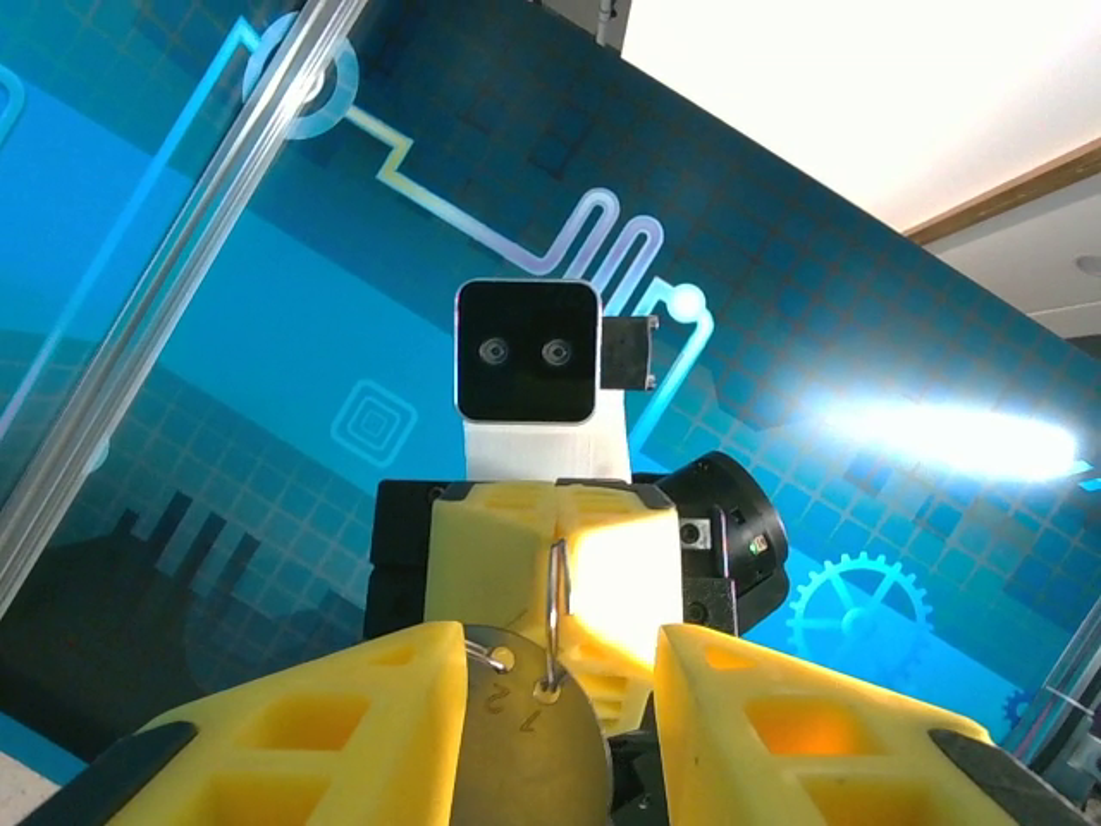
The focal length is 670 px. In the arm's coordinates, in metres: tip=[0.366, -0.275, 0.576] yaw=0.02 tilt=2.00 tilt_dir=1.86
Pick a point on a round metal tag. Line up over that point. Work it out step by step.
Round metal tag: pixel (518, 742)
Spot straight below the gripper: (489, 776)
Gap right in the image ≈ 0.002 m
Gap up in the image ≈ 0.005 m
Image right, in the arm's axes = (cos(yaw), sin(yaw)) = (cos(0.02), sin(0.02)) = (1.000, 0.020)
Image up, in the arm's axes = (-sin(yaw), cos(yaw)) = (-0.020, 1.000)
Move = gap right · image right + gap up · image up = 0.002 · (1.000, 0.020) + 0.005 · (-0.020, 1.000) = (0.002, 0.005) m
New position = tip + move = (0.366, -0.275) + (0.002, 0.005) = (0.368, -0.270) m
Length of the move = √(0.002² + 0.005²) = 0.005 m
Lined up to begin with (within 0.02 m)? 0.005 < 0.02, so yes
